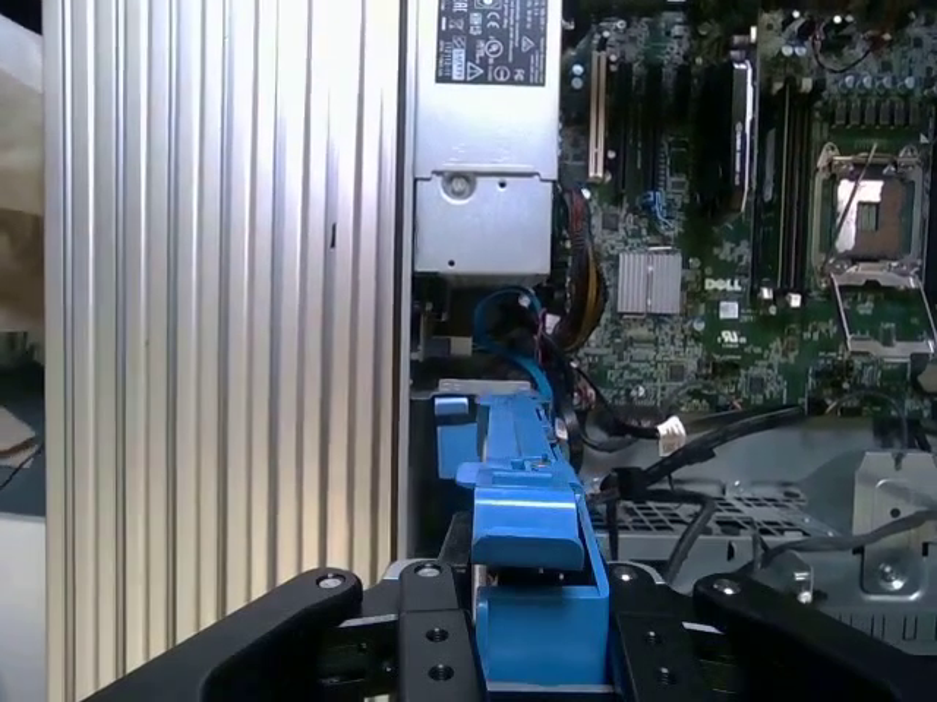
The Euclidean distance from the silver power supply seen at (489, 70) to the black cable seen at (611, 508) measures 24.6 centimeters.
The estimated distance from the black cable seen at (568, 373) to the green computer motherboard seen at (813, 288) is 20.2 centimeters.
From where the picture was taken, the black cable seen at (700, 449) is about 26.2 centimeters away.
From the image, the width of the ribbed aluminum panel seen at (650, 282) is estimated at 4.2 centimeters.
